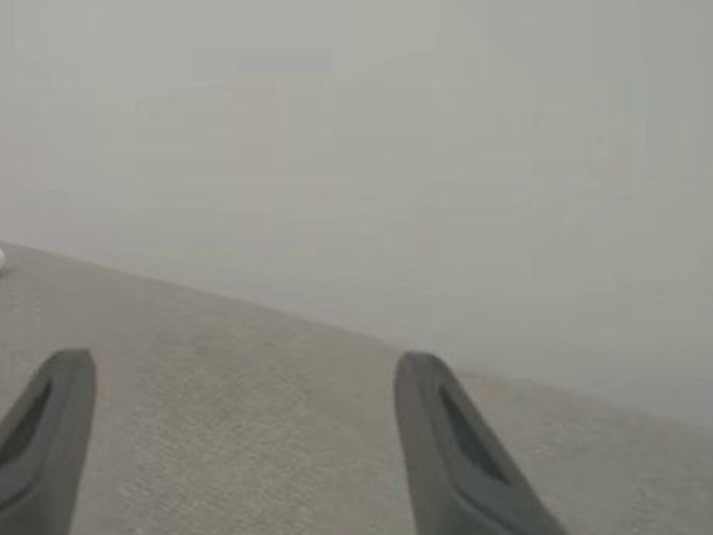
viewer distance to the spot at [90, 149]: 599 mm
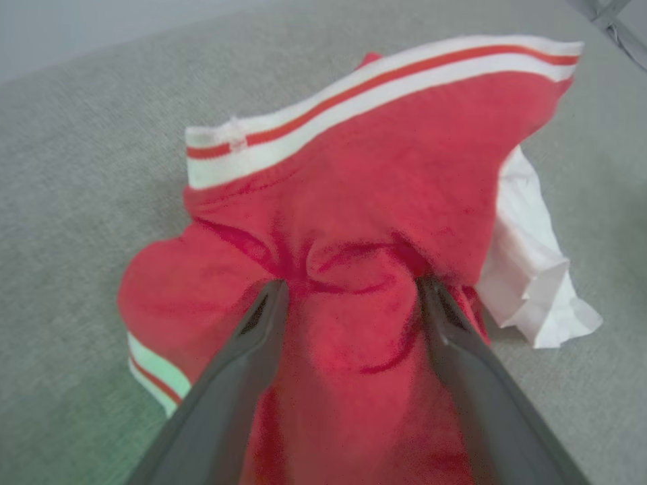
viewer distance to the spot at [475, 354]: 70 mm
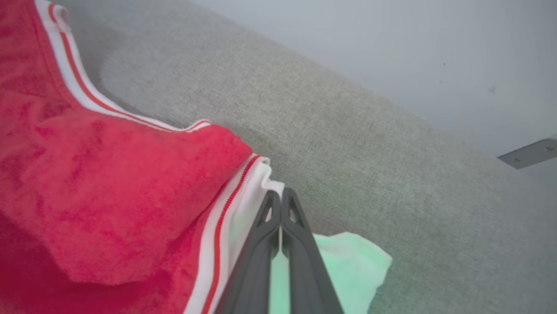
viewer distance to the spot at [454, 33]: 233 mm
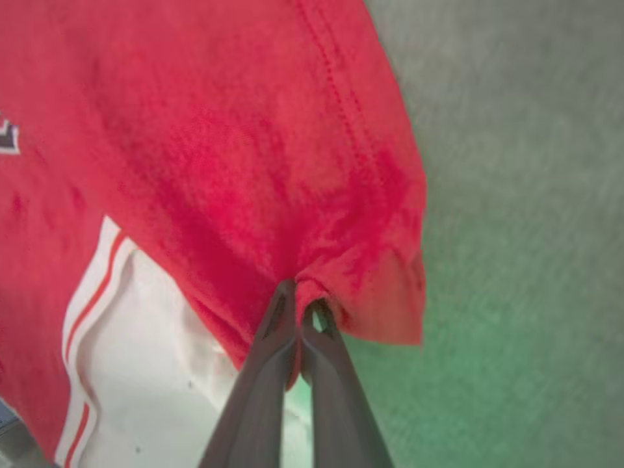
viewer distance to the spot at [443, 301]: 114 mm
